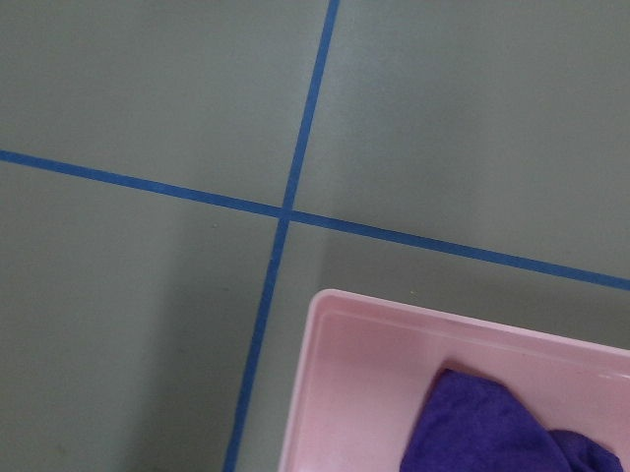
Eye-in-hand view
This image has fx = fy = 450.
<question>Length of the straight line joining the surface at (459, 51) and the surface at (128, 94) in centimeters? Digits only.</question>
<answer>33.1</answer>
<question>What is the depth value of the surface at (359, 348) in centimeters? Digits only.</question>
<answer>39.7</answer>
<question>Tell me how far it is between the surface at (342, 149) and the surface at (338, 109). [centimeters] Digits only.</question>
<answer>4.2</answer>
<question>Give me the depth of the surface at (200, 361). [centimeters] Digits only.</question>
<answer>39.8</answer>
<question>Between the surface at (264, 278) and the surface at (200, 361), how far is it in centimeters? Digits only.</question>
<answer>9.0</answer>
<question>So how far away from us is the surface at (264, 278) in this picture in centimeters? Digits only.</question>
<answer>41.2</answer>
